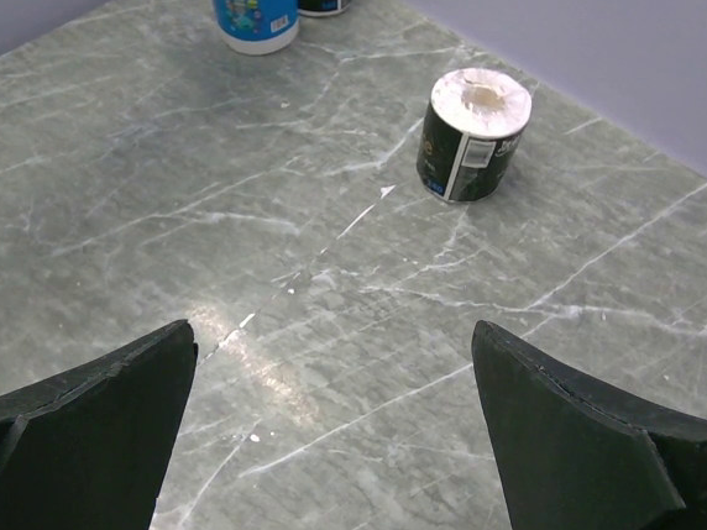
Estimate the true distance between the spot at pixel column 617, row 525 and the spot at pixel column 156, row 132. Use cm. Digits only.
60.3
how far away is the spot at pixel column 567, row 58 from the camera in this shot
Use cm. Digits only.
62.0
How far is the spot at pixel column 617, row 525 from where the picture was taken, in cm? Digits only.
6.8
Where along the depth axis is the spot at pixel column 148, row 180, counting from the camera, in cm? Digits only.
53.6
Compared to the spot at pixel column 20, row 460, how much farther from the lens is the spot at pixel column 382, row 512, in cm? Digits only.
31.8
